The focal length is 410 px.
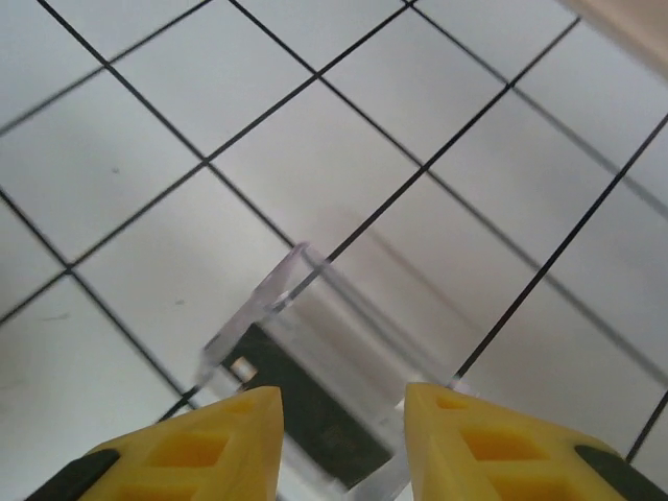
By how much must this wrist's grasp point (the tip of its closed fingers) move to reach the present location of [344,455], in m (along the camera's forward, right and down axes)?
(0.089, 0.003, 0.055)

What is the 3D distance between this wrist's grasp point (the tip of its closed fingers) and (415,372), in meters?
0.150

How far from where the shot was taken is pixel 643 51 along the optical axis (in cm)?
32.1

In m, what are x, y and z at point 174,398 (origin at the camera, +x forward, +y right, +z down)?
(0.217, -0.084, 0.076)

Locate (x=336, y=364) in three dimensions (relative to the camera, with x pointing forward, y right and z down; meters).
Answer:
(0.229, 0.002, 0.061)

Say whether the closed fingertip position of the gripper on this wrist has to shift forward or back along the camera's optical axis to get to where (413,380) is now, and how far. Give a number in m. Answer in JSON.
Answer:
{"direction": "forward", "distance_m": 0.138}

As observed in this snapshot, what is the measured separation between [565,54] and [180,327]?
33.8 centimetres

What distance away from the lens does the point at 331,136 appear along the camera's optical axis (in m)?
0.273

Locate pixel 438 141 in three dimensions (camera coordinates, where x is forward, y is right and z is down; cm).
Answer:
(28.0, 7.2, -7.7)

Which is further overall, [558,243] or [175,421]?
[558,243]

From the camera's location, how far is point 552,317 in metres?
0.250

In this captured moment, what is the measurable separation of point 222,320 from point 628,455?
240mm

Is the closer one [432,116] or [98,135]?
[98,135]

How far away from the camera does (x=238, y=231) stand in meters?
0.248

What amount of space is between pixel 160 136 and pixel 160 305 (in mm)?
109

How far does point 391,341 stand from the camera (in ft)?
0.775

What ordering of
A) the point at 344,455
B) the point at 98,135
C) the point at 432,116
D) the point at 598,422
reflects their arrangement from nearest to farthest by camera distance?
1. the point at 344,455
2. the point at 598,422
3. the point at 98,135
4. the point at 432,116

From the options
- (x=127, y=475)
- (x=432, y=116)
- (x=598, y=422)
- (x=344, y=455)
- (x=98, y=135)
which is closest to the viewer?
(x=127, y=475)

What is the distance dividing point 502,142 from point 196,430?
277 millimetres

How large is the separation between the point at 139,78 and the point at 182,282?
0.475 ft

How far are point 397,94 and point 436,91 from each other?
29 mm

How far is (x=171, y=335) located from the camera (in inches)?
8.90

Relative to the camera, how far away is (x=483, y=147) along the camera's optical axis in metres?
0.282

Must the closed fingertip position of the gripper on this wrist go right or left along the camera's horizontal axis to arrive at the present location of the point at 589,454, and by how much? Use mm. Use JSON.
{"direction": "right", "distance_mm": 35}

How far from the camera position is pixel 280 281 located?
241 millimetres

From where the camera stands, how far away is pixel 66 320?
22.3 centimetres

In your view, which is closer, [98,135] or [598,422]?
[598,422]
